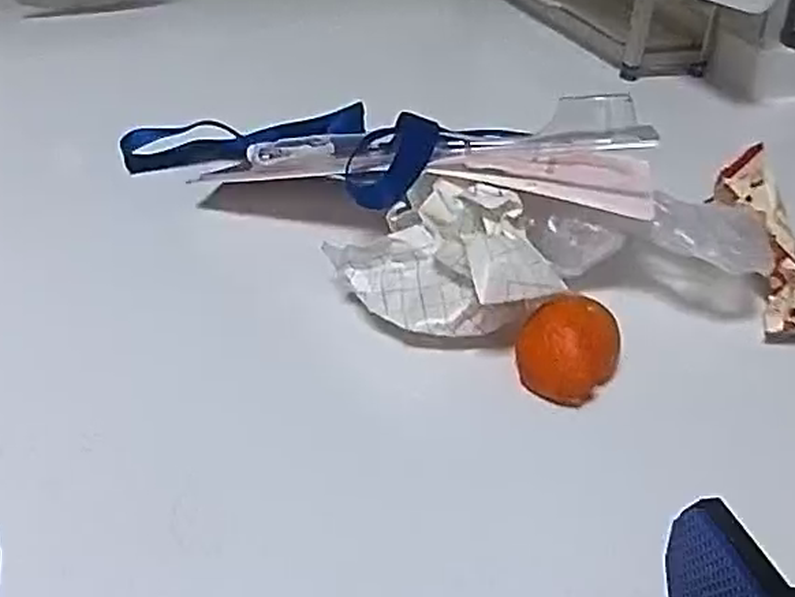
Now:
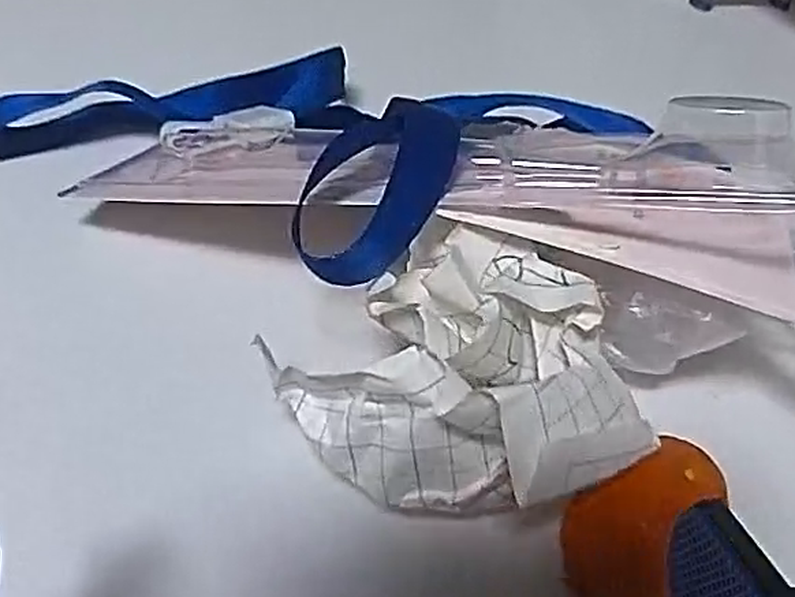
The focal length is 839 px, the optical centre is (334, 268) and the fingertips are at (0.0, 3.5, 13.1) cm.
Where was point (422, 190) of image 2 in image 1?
[415, 157]
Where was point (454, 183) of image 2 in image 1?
[435, 155]
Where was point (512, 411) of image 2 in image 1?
[473, 250]
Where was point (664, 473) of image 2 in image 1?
[573, 306]
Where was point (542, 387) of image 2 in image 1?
[489, 238]
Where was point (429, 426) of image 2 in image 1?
[428, 270]
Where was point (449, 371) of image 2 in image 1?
[437, 236]
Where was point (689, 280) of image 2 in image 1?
[583, 200]
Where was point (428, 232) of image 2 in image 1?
[421, 182]
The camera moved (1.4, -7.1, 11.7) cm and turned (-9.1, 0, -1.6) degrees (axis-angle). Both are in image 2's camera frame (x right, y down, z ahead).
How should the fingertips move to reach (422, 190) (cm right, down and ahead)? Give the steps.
In image 1: (415, 157)
Lens distortion: small
Without the rotation = (415, 157) rotated by (9.1, 0, 1.6) degrees = (423, 20)
Shift in y = 20 - 190 = -170 px
Pixels from centre = 20 - 268 = -248 px
Depth = (focal length * move down - pixels from centre * move ahead) / shift = (839 * (-7.1) - (-248) * 11.7) / (-170) = (-5956.9 - (-2901.6)) / (-170) = -3055.3 / (-170) = 18.0 cm
Right of the camera = (x - centre x) * depth / focal length = (422 - 334) * 18.0 / 839 = 1.9 cm
Down from the camera = (y - centre y) * depth / focal length = (190 - 268) * 18.0 / 839 = -1.7 cm
From the fingertips = (right, down, depth) - fingertips = (1.9, -1.7, 18.0) - (0.0, 3.5, 13.1) = (1.9, -5.2, 4.9) cm
Between the fingers? no
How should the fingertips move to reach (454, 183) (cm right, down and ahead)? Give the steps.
In image 1: (435, 155)
Lens distortion: small
Without the rotation = (435, 155) rotated by (9.1, 0, 1.6) degrees = (444, 18)
Shift in y = 18 - 183 = -165 px
Pixels from centre = 18 - 268 = -250 px
Depth = (focal length * move down - pixels from centre * move ahead) / shift = (839 * (-7.1) - (-250) * 11.7) / (-165) = (-5956.9 - (-2925)) / (-165) = -3031.9 / (-165) = 18.4 cm
Right of the camera = (x - centre x) * depth / focal length = (454 - 334) * 18.4 / 839 = 2.6 cm
Down from the camera = (y - centre y) * depth / focal length = (183 - 268) * 18.4 / 839 = -1.9 cm
From the fingertips = (right, down, depth) - fingertips = (2.6, -1.9, 18.4) - (0.0, 3.5, 13.1) = (2.6, -5.4, 5.3) cm
Between the fingers? no
